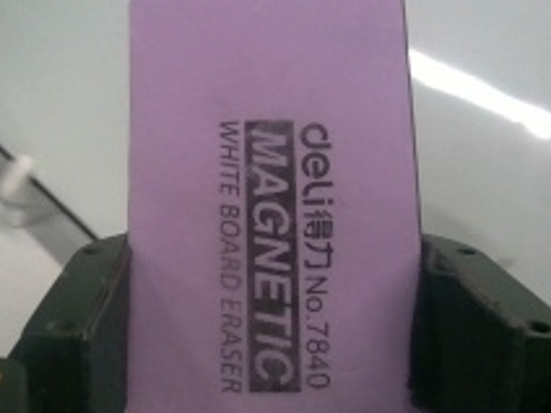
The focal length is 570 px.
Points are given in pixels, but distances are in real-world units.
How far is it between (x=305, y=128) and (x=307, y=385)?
0.042 meters

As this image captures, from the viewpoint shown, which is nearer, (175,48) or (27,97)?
(175,48)

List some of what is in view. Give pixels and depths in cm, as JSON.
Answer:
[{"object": "purple eraser", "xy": [276, 258], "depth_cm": 9.2}]

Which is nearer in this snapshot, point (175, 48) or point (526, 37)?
point (175, 48)

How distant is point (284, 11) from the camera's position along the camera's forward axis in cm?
9.7

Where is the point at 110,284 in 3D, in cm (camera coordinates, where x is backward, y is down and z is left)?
(-7.8, 1.1, 2.4)

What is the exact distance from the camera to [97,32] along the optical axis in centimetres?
25.6

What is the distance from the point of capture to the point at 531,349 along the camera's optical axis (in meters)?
0.069

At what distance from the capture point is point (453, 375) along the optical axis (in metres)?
0.083

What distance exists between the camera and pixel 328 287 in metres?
0.092

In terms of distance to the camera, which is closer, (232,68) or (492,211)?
(232,68)

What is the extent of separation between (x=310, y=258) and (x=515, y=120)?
4.31 inches

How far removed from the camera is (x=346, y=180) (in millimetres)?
96

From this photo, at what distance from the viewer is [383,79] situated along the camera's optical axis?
0.322 ft

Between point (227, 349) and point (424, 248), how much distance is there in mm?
37

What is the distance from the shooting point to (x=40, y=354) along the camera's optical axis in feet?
0.210

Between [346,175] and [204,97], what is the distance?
0.089 ft

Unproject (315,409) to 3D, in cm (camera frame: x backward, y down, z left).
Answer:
(-8.7, 3.2, -0.6)
